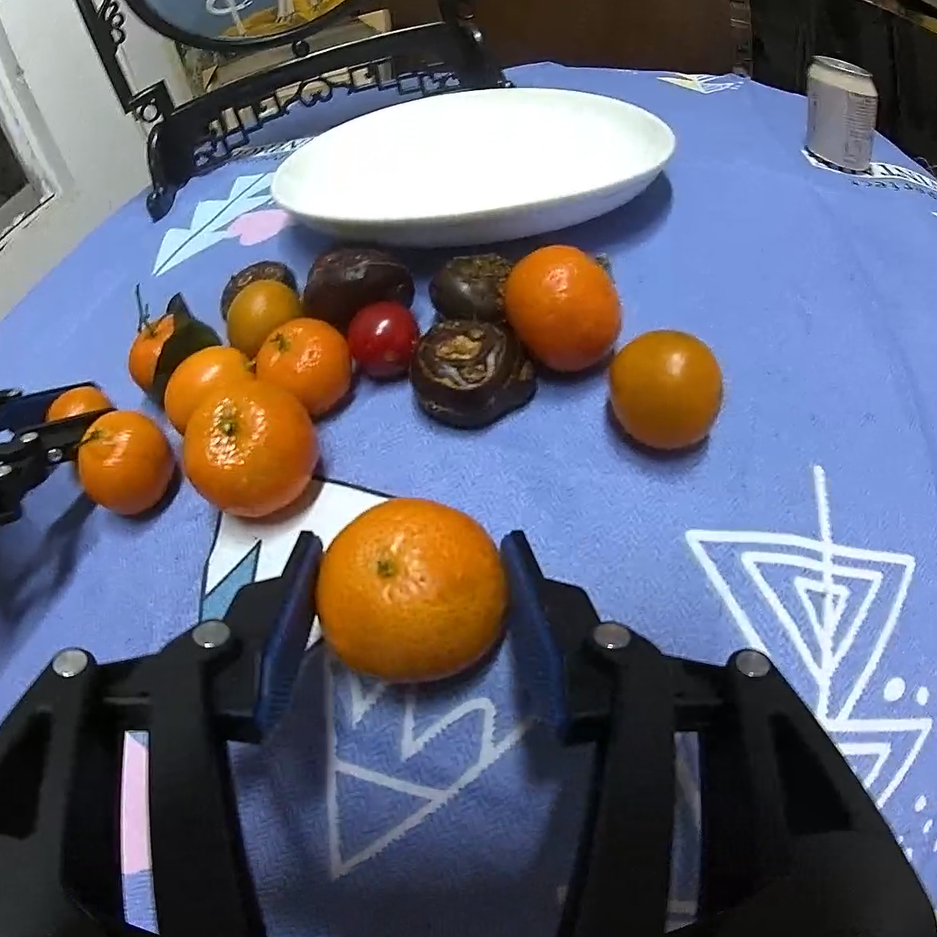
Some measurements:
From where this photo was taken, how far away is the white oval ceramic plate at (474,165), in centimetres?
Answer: 29.9
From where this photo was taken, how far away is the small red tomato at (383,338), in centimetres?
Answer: 17.8
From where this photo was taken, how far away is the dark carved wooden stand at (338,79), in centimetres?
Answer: 42.5
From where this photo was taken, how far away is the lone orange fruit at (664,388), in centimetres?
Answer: 12.7
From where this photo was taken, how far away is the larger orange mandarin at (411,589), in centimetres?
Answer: 9.7
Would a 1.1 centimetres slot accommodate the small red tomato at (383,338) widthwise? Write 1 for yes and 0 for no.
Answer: 0
